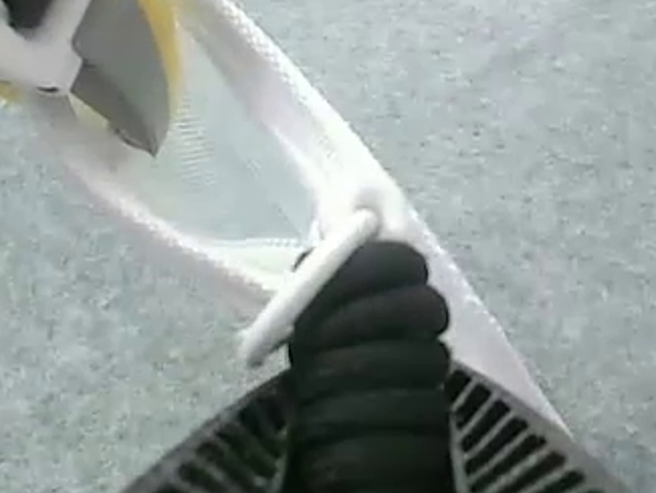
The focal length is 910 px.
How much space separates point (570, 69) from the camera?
47.2 centimetres

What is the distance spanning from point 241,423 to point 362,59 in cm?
39.2

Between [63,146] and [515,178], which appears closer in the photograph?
[63,146]

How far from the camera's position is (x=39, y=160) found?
1.476ft

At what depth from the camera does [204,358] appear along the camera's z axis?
0.37 metres

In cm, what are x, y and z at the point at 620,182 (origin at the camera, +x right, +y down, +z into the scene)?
(13.6, -2.9, 41.5)

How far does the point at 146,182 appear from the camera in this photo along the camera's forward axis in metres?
0.22

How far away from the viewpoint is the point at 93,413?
1.167 ft

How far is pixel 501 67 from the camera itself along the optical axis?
0.48 meters

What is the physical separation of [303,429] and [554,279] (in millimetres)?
281

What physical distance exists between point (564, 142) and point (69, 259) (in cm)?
23.2

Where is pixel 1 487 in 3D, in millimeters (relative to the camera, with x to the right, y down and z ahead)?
(-112, 83, 339)

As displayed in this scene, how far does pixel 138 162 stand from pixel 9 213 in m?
0.23

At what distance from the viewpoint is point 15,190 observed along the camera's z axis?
437mm

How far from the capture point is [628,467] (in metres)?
0.32

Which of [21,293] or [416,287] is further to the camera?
[21,293]

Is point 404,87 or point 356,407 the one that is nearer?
point 356,407

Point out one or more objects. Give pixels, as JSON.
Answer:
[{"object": "white ring", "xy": [323, 261]}]
